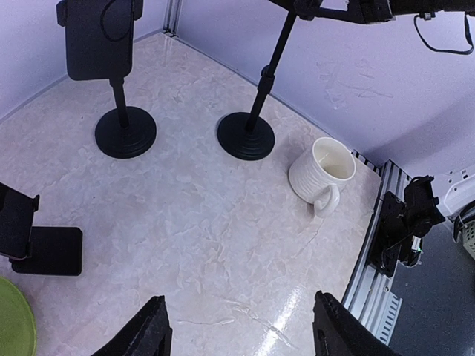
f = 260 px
The left/right displacement of the white cup relative to the tool tip is 13.1 centimeters to the right.
The remaining forward travel before the fingers are even with the black folding phone stand near (37, 250) is 15.2 centimeters.
Relative to the jaws, the side-to-side position of the black folding phone stand near (37, 250) is 28.5 centimeters to the left.
Ignoring sideways offset, the white cup is ahead of the fingertips along the tool axis by 30.8 centimeters.
